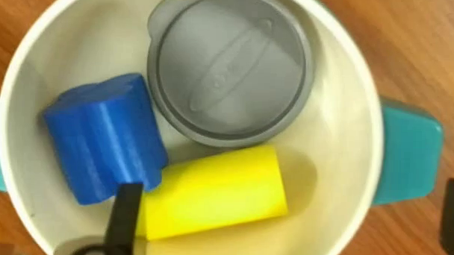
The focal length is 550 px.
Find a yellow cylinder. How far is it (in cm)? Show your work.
Pixel: (216, 191)
Endpoints: (200, 159), (214, 229)
Size in pixels = √((214 − 200)² + (229 − 159)²) = 71 px
True size ≈ 2.8 cm
Distance from the camera = focal length × true size / size in pixels = 550 × 2.8 / 71 = 21.7 cm
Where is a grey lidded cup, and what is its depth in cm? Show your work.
Pixel: (231, 68)
Endpoints: (149, 85), (311, 49)
Size in pixels = √((311 − 149)² + (85 − 49)²) = 166 px
True size ≈ 6.6 cm
Distance from the camera = focal length × true size / size in pixels = 550 × 6.6 / 166 = 21.9 cm
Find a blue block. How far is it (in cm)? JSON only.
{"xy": [104, 136], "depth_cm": 20.0}
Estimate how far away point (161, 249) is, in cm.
21.9
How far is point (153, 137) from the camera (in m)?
0.214
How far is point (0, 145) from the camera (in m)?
0.179
